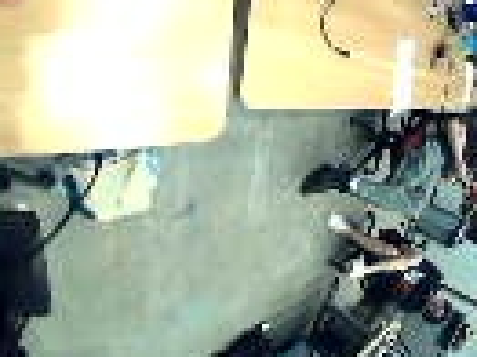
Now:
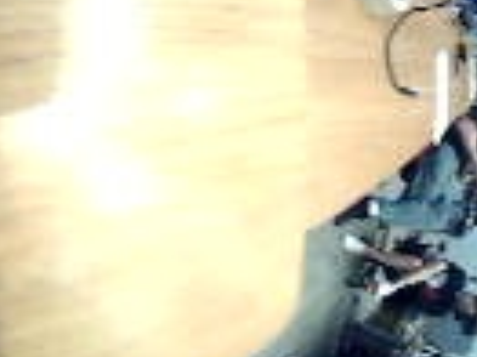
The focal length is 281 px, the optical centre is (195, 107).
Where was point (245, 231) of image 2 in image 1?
[197, 58]
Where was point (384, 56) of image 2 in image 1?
[319, 23]
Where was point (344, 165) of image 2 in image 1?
[275, 78]
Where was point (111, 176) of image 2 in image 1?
[155, 20]
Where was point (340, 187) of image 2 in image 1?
[272, 91]
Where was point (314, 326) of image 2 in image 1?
[293, 295]
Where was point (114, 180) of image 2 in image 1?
[156, 22]
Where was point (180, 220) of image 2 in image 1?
[173, 42]
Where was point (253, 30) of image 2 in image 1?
out of view
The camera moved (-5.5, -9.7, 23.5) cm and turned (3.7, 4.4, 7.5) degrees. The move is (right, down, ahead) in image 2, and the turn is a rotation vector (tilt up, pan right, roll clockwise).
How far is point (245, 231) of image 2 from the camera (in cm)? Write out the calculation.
Same point in image 1: (197, 58)
Lens distortion: too large to triangulate
Depth by eye ~ 12.8 cm
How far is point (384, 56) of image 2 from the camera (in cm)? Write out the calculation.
Same point in image 1: (319, 23)
Lens distortion: too large to triangulate
Depth by eye ~ 31.3 cm
